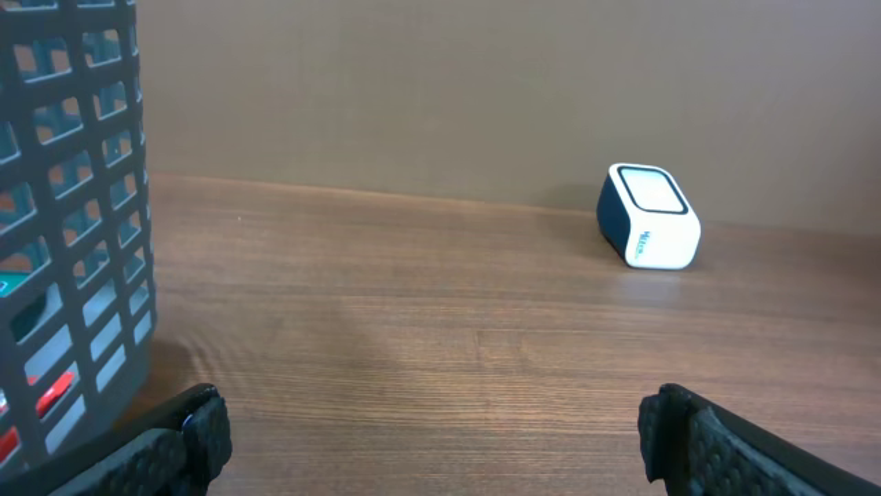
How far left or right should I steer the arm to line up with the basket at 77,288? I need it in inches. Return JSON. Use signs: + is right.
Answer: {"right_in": -6.6}
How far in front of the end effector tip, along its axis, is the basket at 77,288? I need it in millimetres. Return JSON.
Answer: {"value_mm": 105}
